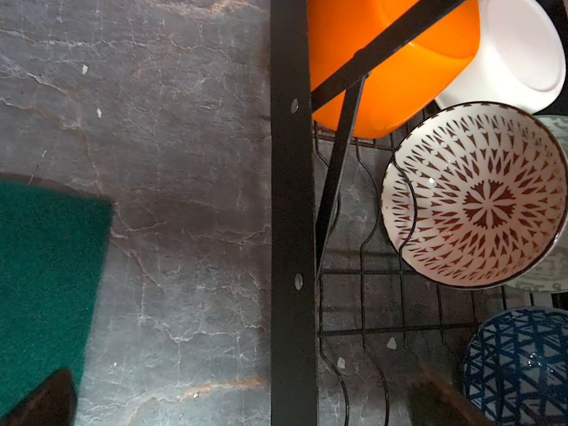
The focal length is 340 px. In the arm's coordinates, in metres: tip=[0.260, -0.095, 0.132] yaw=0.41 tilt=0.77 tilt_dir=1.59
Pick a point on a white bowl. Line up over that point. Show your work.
White bowl: at (480, 159)
Going straight down, the gripper lands at: (167, 329)
Gap right in the picture ~ 0.215 m
Gap up in the picture ~ 0.107 m
Picture right, in the arm's axes = (cos(yaw), sin(yaw)) = (cos(0.41), sin(0.41)) = (0.917, 0.399)
Picture up, in the arm's axes = (-sin(yaw), cos(yaw)) = (-0.399, 0.917)
Move = gap right * picture right + gap up * picture up = 0.215 * (0.917, 0.399) + 0.107 * (-0.399, 0.917) = (0.154, 0.184) m
Target = tip + move = (0.260, -0.095) + (0.154, 0.184) = (0.414, 0.089) m
Distance to move = sqrt(0.154**2 + 0.184**2) = 0.240 m
Lined up already (within 0.02 m)? 0.240 >= 0.02, so no
